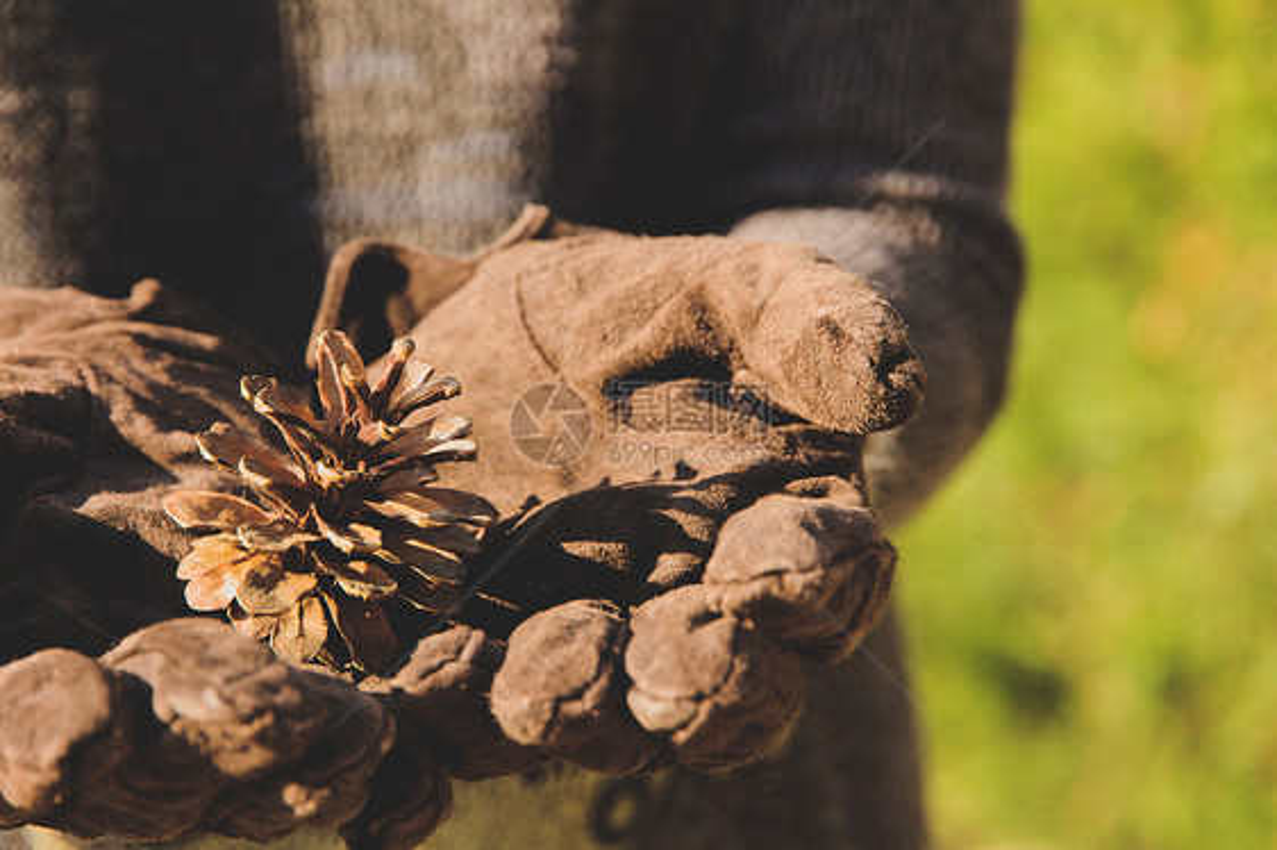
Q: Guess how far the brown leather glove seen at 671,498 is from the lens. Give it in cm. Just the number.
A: 47.7
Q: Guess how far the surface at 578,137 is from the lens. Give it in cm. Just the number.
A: 63.1
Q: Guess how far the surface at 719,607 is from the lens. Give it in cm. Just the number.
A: 43.4
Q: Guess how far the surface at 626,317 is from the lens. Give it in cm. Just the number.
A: 51.3
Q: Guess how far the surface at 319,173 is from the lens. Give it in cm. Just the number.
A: 64.3
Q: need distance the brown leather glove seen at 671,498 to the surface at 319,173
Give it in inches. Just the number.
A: 8.8
